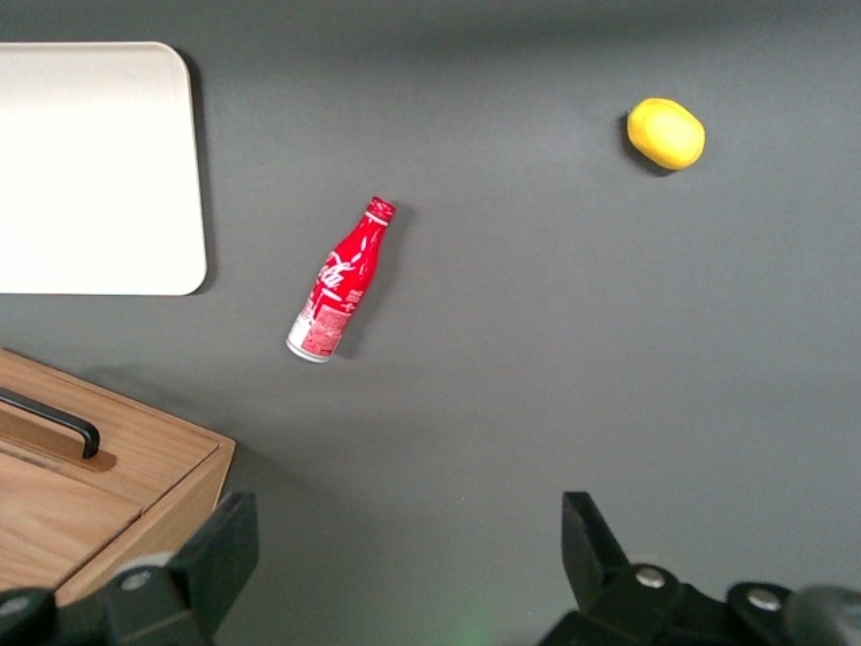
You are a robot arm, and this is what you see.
Measured end to end, the bottle at 345,276 is approximately 19 centimetres.
In this image, the depth of the bottle at 345,276 is roughly 54 centimetres.
The bottle at 345,276 has a width of 5 centimetres.
